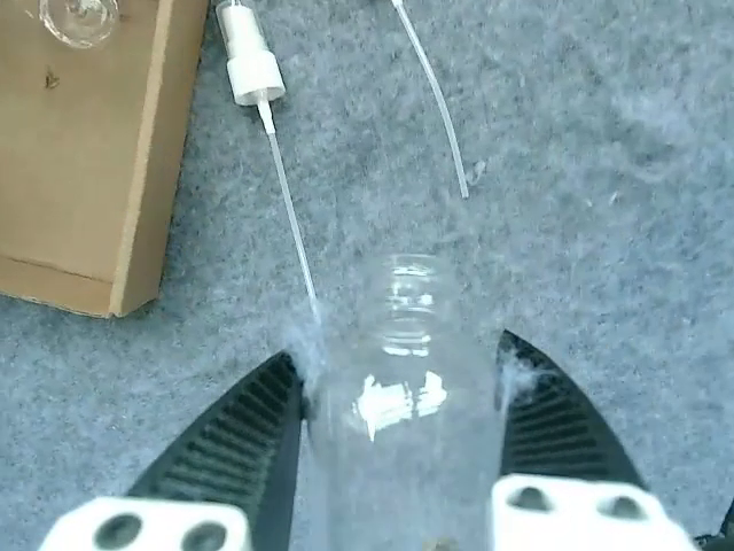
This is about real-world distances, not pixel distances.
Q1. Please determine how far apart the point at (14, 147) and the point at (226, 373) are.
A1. 15.6 centimeters

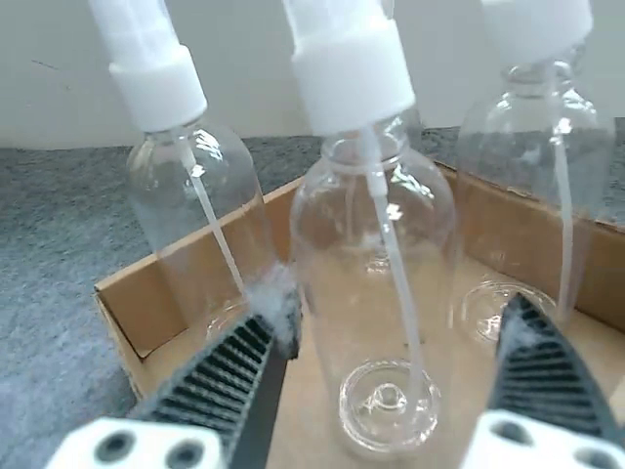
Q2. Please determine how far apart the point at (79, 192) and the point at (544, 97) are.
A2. 33.0 centimeters

